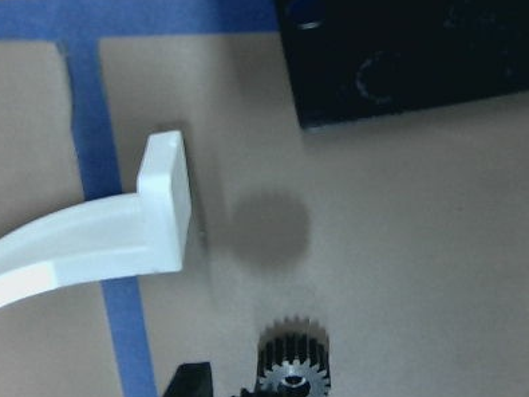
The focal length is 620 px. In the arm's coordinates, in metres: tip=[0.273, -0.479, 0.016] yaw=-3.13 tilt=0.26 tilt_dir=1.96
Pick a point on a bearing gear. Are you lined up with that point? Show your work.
Bearing gear: at (291, 361)
Spot straight below the gripper: (384, 315)
Gap right in the image ~ -0.028 m
Gap up in the image ~ -0.008 m
Image right, in the arm's axes = (cos(yaw), sin(yaw)) = (cos(-3.13), sin(-3.13)) = (-1.000, -0.012)
Image up, in the arm's axes = (-sin(yaw), cos(yaw)) = (0.012, -1.000)
Move = gap right * image right + gap up * image up = -0.028 * (-1.000, -0.012) + (-0.008) * (0.012, -1.000) = (0.028, 0.008) m
Goal = tip + move = (0.273, -0.479) + (0.028, 0.008) = (0.301, -0.471) m
Distance to move = sqrt(0.028**2 + 0.008**2) = 0.029 m
Lined up (within 0.02 m)? 0.029 >= 0.02, so no
